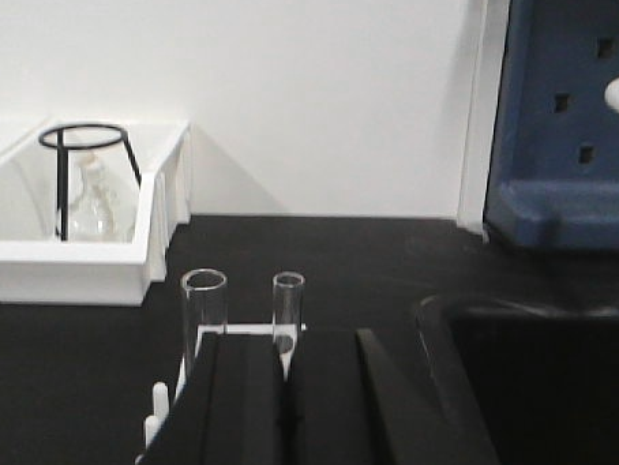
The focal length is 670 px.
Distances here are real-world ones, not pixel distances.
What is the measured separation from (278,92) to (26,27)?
0.912 ft

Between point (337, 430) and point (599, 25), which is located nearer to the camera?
point (337, 430)

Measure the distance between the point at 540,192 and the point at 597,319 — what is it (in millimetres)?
171

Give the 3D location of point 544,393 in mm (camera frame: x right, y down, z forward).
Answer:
(208, 142, 619)

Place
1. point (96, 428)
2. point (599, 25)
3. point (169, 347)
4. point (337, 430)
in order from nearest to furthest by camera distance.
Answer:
point (337, 430) → point (96, 428) → point (169, 347) → point (599, 25)

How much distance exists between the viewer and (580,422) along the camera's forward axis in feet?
2.070

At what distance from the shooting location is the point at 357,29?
0.710 m

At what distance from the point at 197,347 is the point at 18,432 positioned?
162mm

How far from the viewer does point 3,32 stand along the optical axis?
708 millimetres

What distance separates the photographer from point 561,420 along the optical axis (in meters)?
0.630

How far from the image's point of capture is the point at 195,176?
2.544 feet

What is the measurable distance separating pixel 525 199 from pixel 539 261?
6.7 centimetres

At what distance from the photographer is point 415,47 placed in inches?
28.23

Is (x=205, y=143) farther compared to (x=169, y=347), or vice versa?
(x=205, y=143)

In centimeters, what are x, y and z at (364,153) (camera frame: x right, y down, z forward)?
(6.2, -9.0, 76.4)

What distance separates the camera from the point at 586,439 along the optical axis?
63.8 cm

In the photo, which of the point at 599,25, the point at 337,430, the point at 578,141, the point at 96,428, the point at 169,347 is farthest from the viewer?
the point at 578,141

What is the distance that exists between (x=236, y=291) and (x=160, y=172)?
0.130 metres

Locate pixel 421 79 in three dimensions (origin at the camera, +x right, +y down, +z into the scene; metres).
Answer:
(0.122, -0.166, 0.731)

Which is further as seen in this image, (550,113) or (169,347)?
(550,113)

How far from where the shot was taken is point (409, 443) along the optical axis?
8.3 centimetres

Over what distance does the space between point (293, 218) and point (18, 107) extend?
33.4 cm

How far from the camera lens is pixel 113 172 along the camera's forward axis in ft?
2.138
